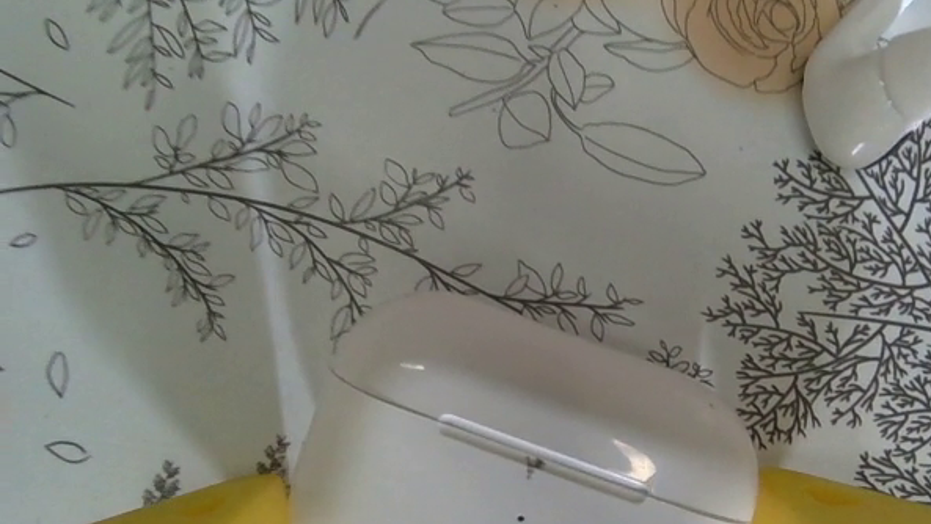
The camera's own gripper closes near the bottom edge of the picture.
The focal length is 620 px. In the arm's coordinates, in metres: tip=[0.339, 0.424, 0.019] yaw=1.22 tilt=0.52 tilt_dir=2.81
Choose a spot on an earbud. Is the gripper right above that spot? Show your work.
Earbud: pixel (870, 93)
Spot straight below the gripper: (514, 502)
Gap right in the picture: about 0.049 m
Gap up in the picture: about 0.057 m
Picture right, in the arm's axes = (cos(yaw), sin(yaw)) = (cos(1.22), sin(1.22)) = (0.344, 0.939)
Picture up, in the arm's axes = (-sin(yaw), cos(yaw)) = (-0.939, 0.344)
Move = gap right * picture right + gap up * picture up = 0.049 * (0.344, 0.939) + 0.057 * (-0.939, 0.344) = (-0.037, 0.066) m
Target = tip + move = (0.339, 0.424) + (-0.037, 0.066) = (0.302, 0.490) m
Distance to move = sqrt((-0.037)^2 + 0.066^2) = 0.076 m
Lined up (within 0.02 m)? 0.076 >= 0.02, so no
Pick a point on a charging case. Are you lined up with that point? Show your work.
Charging case: pixel (511, 482)
Spot straight below the gripper: (514, 502)
Gap right in the picture: about -0.001 m
Gap up in the picture: about 0.008 m
Picture right, in the arm's axes = (cos(yaw), sin(yaw)) = (cos(1.22), sin(1.22)) = (0.344, 0.939)
Picture up, in the arm's axes = (-sin(yaw), cos(yaw)) = (-0.939, 0.344)
Move = gap right * picture right + gap up * picture up = -0.001 * (0.344, 0.939) + 0.008 * (-0.939, 0.344) = (-0.008, 0.002) m
Target = tip + move = (0.339, 0.424) + (-0.008, 0.002) = (0.331, 0.426) m
Distance to move = sqrt((-0.008)^2 + 0.002^2) = 0.008 m
Lined up (within 0.02 m)? 0.008 < 0.02, so yes
